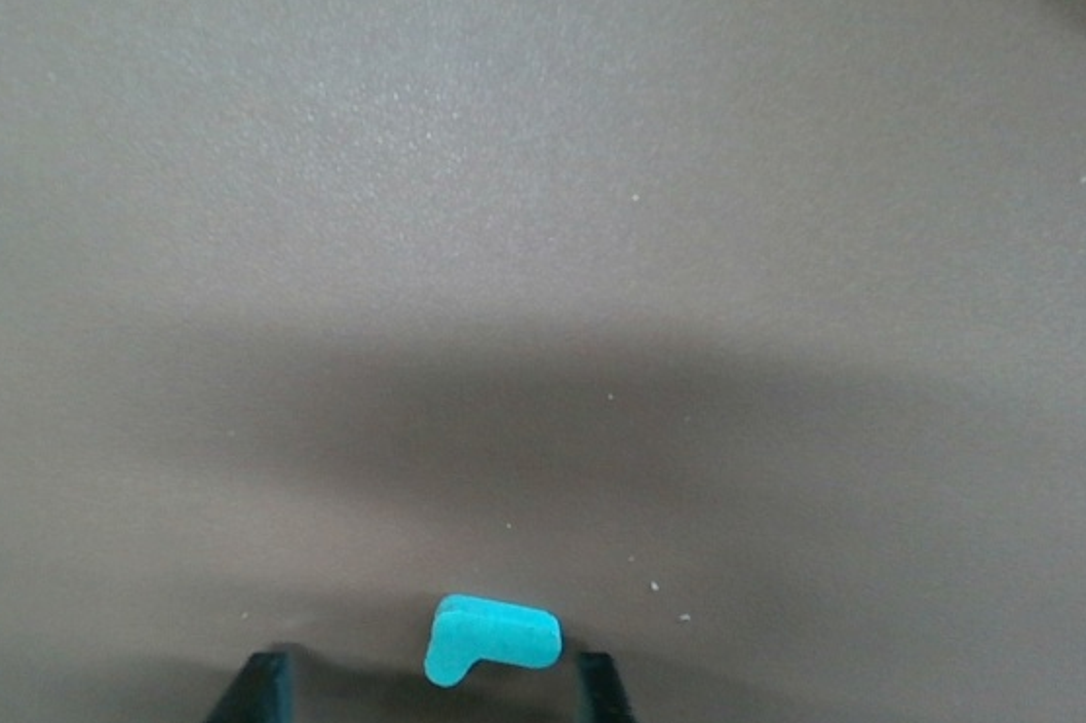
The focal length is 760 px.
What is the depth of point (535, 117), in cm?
13.8
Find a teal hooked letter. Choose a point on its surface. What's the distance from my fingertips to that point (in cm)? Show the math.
Where the fingertips would meet: at (430, 687), depth ≈ 16.4 cm
Teal hooked letter: at (492, 638), depth ≈ 14.9 cm
Ahead = object depth - fingertip depth = 14.9 - 16.4 = -1.5 cm
Right of the fingertips ≈ 1.3 cm
Down from the fingertips ≈ -1.6 cm
Distance = √(ahead² + right² + down²) = √((-1.5)² + 1.3² + (-1.6)²) = 2.5 cm
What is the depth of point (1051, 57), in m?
0.13
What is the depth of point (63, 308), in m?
0.15
